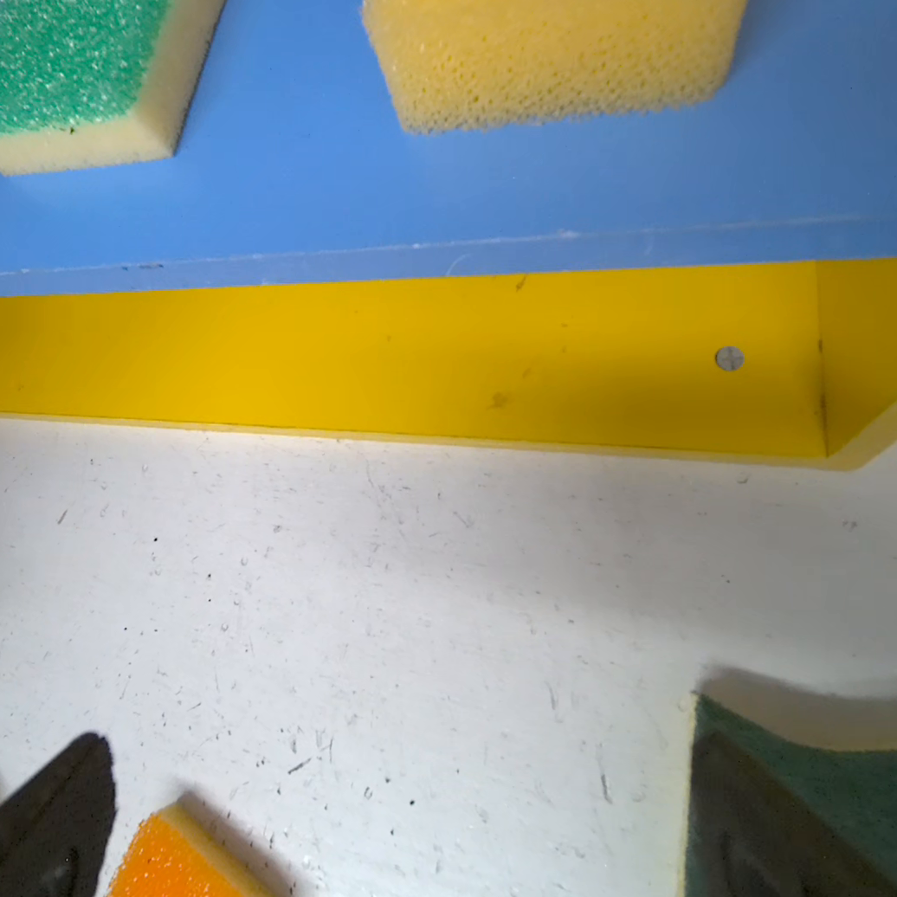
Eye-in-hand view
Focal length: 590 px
Question: To guide a person at the camera from the yellow sponge near (529,19) to the coarse green-topped sponge near (73,95), do I say go right or left?
Answer: left

Question: If this photo were turned upside down, would the yellow sponge near (529,19) show up to the right or left of the coarse green-topped sponge near (73,95)?
Answer: left

